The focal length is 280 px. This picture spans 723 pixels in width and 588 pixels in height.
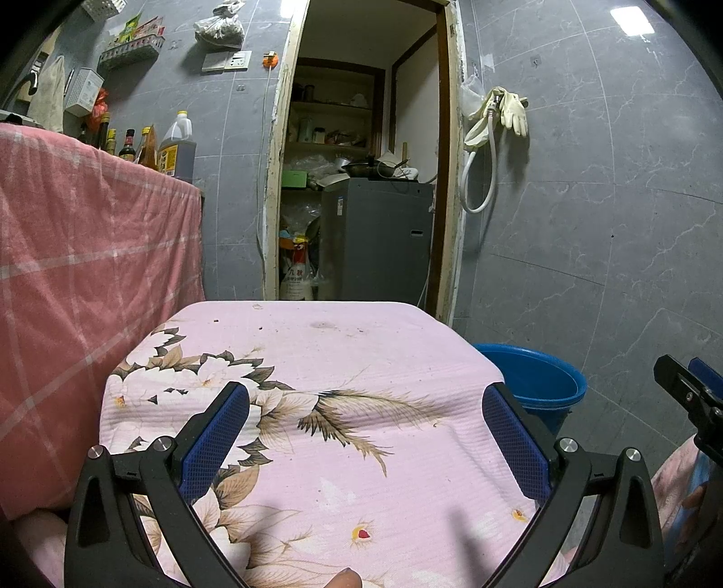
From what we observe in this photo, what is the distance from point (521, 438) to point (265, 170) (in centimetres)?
92.9

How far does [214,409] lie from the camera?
86 millimetres

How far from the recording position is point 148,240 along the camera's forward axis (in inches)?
13.93

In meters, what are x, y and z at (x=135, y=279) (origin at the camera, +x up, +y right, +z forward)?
(0.038, -0.342, 0.312)

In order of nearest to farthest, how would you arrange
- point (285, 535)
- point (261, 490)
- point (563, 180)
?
point (285, 535) → point (261, 490) → point (563, 180)

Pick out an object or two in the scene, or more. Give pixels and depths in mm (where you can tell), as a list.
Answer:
- pink checked cloth [82,288]
- pink flowered cloth [316,407]: 215 mm
- doorway [361,181]: 1245 mm

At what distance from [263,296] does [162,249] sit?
1.597 feet

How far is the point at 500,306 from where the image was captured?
996mm

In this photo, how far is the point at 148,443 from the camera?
6.02 inches

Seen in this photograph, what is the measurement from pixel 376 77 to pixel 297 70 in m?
0.682

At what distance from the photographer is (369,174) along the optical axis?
4.591ft

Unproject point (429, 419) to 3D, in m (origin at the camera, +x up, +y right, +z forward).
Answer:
(-0.103, 0.060, 0.231)

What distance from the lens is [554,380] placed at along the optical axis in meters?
0.455

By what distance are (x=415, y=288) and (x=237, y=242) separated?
98.8cm

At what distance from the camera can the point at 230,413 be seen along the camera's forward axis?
0.091 m

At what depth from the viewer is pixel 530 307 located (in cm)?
84.7

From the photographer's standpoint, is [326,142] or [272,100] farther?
[326,142]

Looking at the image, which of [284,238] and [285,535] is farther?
[284,238]
